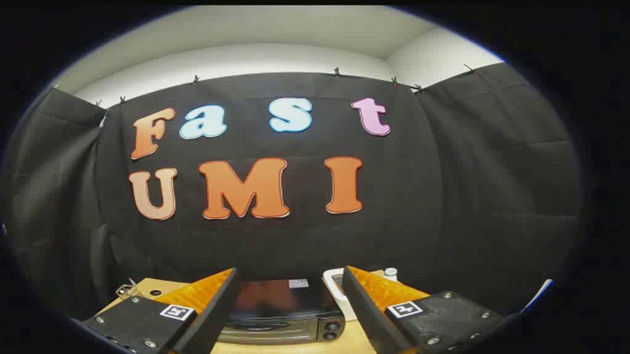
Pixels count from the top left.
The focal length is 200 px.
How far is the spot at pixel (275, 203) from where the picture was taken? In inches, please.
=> approximately 31 inches
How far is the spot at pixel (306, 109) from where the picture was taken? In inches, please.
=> approximately 33 inches
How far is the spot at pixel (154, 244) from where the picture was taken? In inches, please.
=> approximately 26 inches
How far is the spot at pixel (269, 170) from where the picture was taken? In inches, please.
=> approximately 31 inches
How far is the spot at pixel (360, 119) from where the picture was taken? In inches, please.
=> approximately 35 inches
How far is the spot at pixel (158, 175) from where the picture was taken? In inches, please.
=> approximately 27 inches
